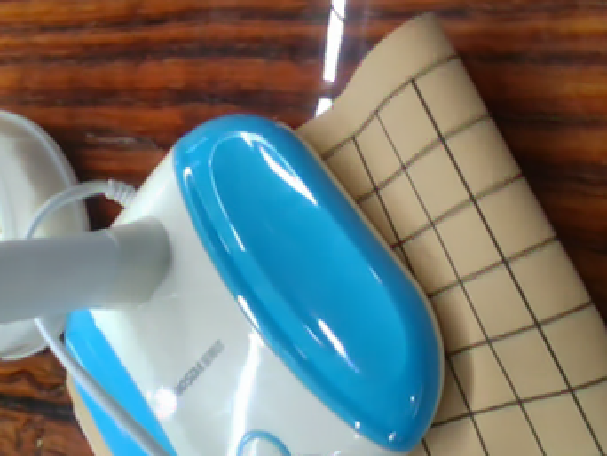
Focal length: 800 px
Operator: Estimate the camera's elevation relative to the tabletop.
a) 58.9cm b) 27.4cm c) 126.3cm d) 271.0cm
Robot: b) 27.4cm
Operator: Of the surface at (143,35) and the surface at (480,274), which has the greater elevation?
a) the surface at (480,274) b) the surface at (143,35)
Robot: a) the surface at (480,274)
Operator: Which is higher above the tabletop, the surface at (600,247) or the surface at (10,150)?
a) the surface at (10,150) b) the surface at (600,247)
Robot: a) the surface at (10,150)
